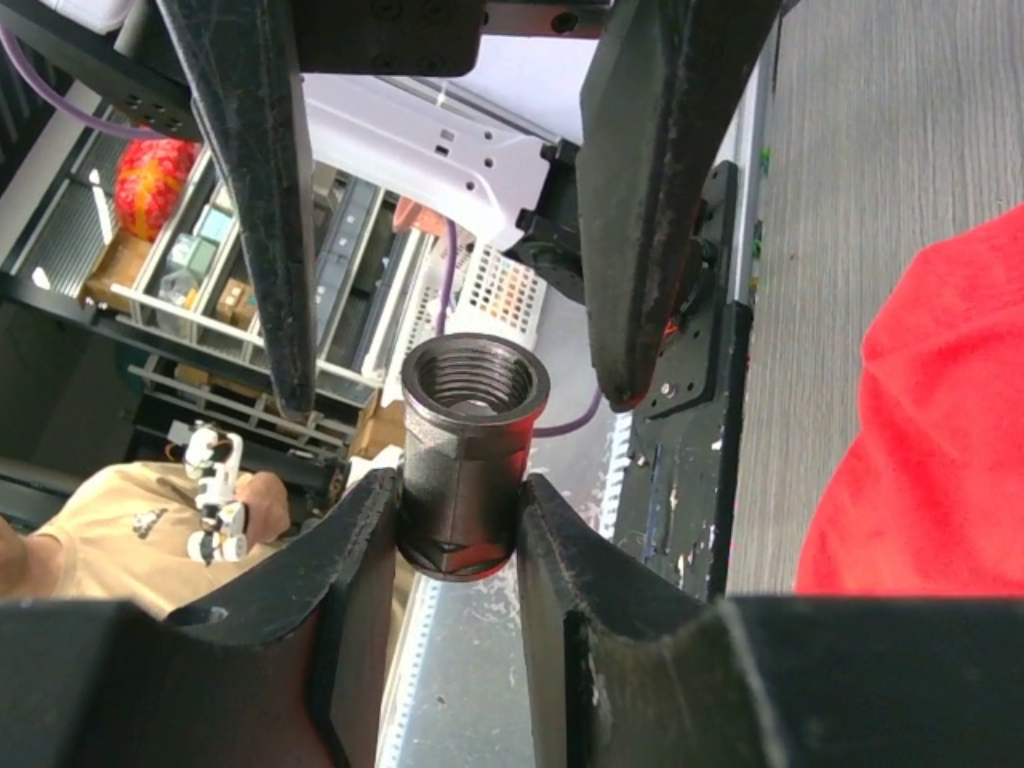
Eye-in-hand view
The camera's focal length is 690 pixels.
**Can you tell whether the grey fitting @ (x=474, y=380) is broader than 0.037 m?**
Nope

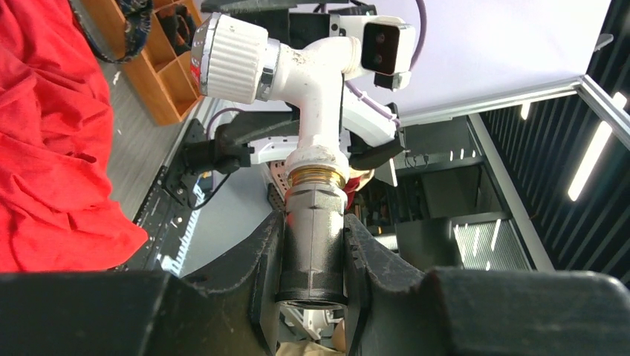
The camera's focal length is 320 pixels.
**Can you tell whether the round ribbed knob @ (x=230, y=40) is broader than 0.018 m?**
Yep

